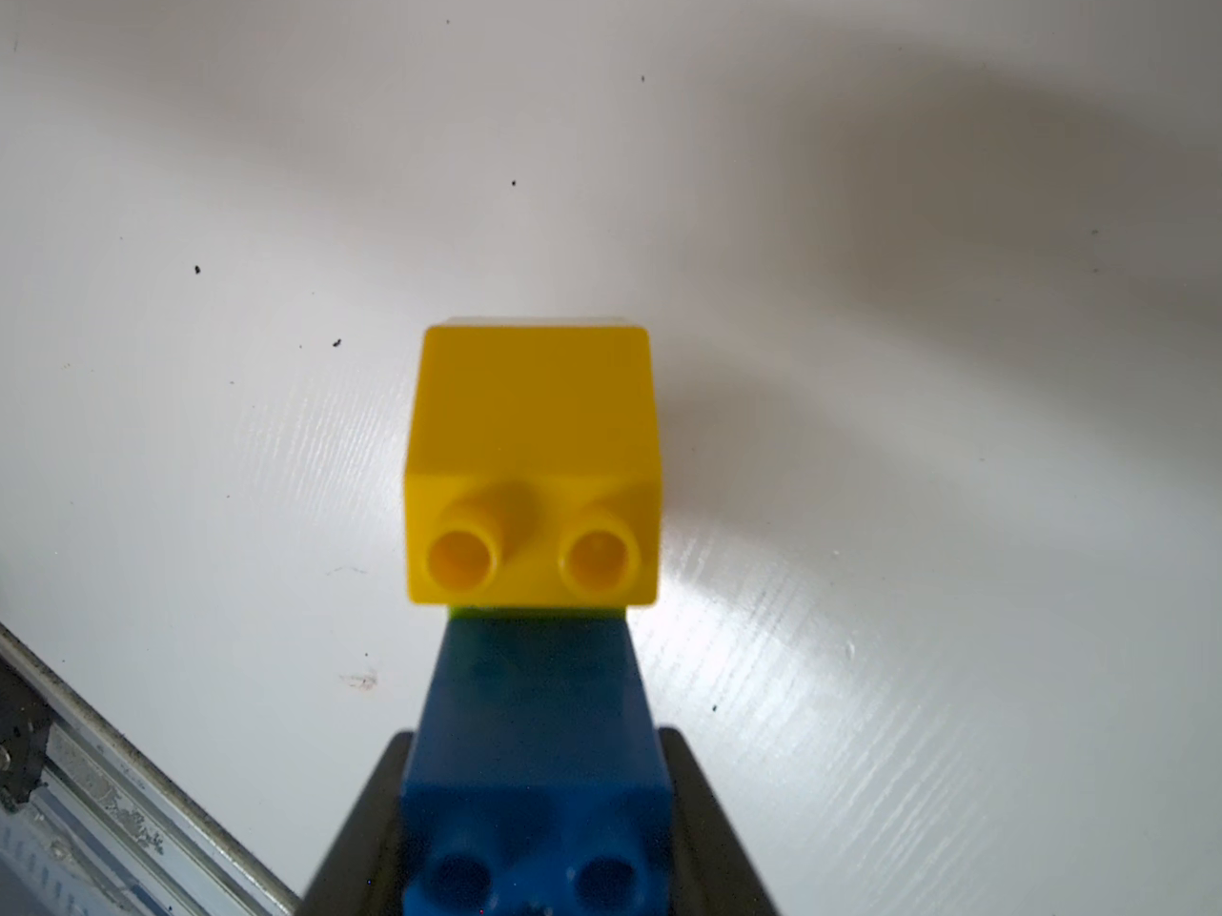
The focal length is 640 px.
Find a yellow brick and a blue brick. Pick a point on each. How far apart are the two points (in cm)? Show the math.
Yellow brick: at (531, 485), depth: about 8.5 cm
Blue brick: at (538, 804), depth: about 7.1 cm
Gap across the image: about 3.1 cm
Depth gap = 8.5 - 7.1 = 1.4 cm
Distance = sqrt(gap across the image^2 + depth gap^2) = sqrt(3.1^2 + 1.4^2) = 3.4 cm
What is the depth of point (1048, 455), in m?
0.158
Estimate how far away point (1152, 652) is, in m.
0.157
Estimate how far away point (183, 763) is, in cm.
29.0
